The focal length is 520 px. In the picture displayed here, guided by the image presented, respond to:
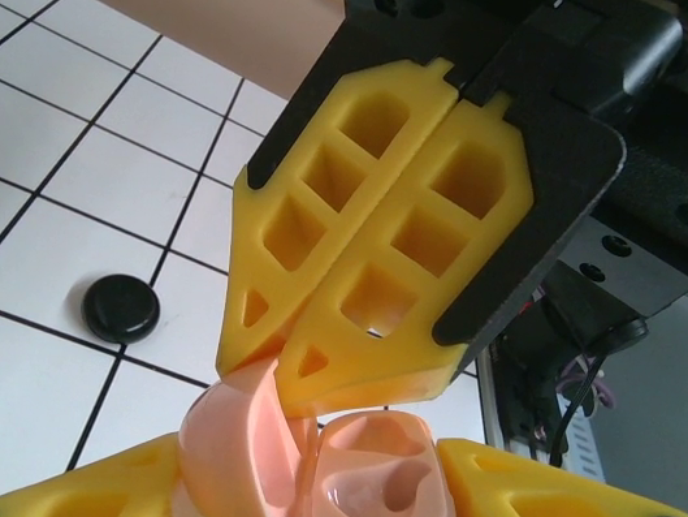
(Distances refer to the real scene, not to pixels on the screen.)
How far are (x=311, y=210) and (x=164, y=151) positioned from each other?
40.7 cm

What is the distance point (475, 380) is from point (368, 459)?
422mm

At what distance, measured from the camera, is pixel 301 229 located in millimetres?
98

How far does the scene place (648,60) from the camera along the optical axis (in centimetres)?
7.9

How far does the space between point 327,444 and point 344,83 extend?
6.2 cm

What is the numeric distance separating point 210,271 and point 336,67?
0.325m

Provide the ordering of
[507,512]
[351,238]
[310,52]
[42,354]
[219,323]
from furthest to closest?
[310,52], [219,323], [42,354], [351,238], [507,512]

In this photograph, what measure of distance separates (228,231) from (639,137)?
0.368m

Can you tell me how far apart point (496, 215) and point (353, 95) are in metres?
0.032

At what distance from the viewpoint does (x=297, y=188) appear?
0.091 m

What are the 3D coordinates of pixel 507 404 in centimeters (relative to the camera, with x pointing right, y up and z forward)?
(14.7, -13.1, 46.6)

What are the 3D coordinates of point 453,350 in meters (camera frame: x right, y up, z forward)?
(0.017, -0.014, 0.079)

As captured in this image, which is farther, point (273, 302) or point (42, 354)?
point (42, 354)

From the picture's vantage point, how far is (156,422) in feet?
1.000

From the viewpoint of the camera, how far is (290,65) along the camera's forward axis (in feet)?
2.159

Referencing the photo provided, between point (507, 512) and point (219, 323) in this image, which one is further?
point (219, 323)

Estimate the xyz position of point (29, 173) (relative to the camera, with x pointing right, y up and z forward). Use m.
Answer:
(-0.233, 0.063, 0.368)

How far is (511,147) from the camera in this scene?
0.265ft

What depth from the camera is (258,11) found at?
2.025 feet

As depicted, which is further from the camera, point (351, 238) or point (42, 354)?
point (42, 354)

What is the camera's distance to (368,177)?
3.42 inches

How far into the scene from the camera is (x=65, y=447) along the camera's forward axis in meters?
0.271

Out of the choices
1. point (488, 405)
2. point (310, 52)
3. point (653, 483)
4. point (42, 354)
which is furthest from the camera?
point (310, 52)
